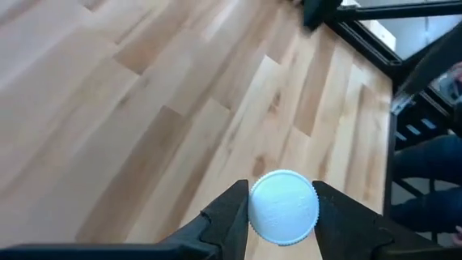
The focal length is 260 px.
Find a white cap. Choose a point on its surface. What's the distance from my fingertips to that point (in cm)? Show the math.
Where the fingertips would meet: at (284, 193), depth ≈ 11.0 cm
White cap: at (283, 202), depth ≈ 9.4 cm
Forward = object depth - fingertip depth = 9.4 - 11.0 = -1.6 cm
Right of the fingertips ≈ -0.2 cm
Down from the fingertips ≈ 0.0 cm
Straight-line distance = √(forward² + right² + down²) = √((-1.6)² + (-0.2)² + 0.0²) = 1.6 cm
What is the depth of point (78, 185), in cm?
26.6
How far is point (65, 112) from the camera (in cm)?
28.1
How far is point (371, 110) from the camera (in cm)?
56.0
